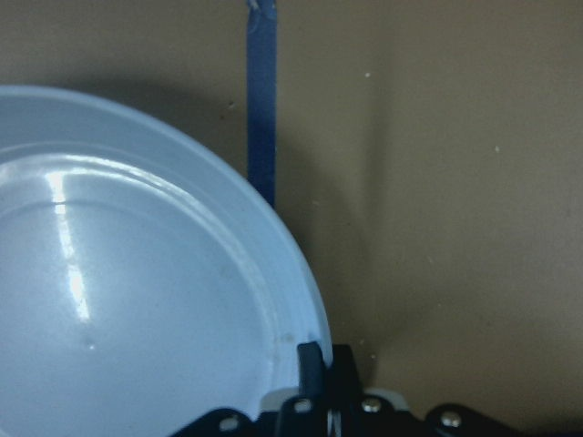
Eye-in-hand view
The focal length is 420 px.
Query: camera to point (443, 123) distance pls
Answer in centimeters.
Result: 14.2
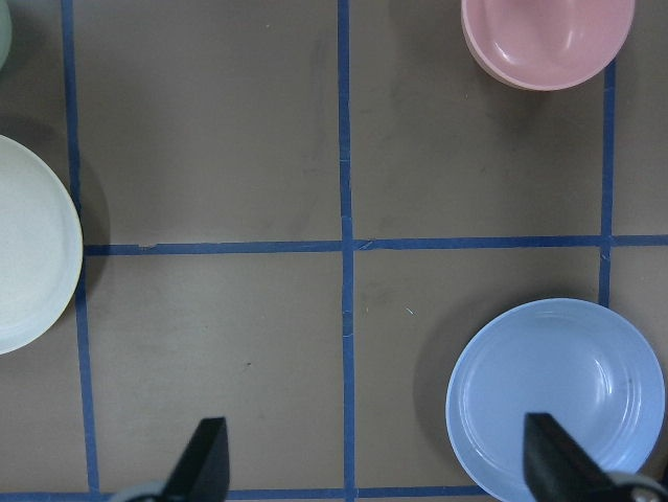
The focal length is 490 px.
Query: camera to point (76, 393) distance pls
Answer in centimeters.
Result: 45.5
